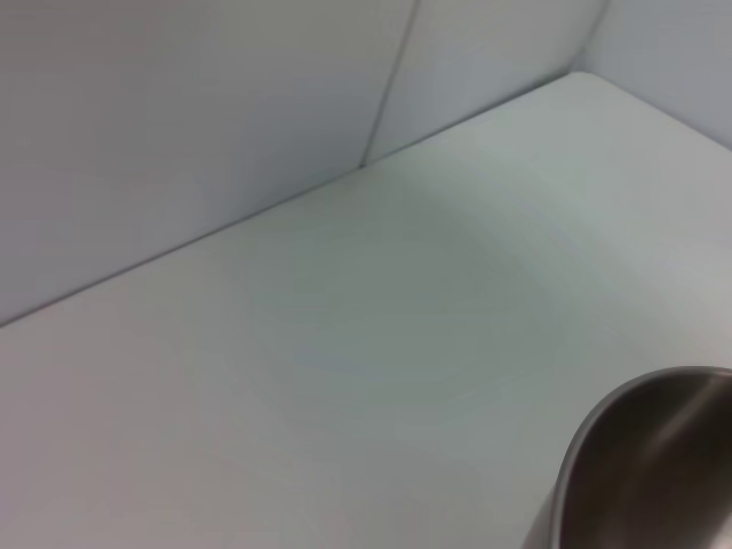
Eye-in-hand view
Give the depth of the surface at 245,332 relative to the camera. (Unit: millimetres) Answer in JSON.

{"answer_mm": 373}

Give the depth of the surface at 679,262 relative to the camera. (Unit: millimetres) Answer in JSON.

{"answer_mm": 530}

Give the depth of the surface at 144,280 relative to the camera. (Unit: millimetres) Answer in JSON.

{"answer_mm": 381}

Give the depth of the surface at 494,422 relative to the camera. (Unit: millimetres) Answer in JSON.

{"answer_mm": 371}

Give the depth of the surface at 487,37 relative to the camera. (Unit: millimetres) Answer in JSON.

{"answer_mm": 537}

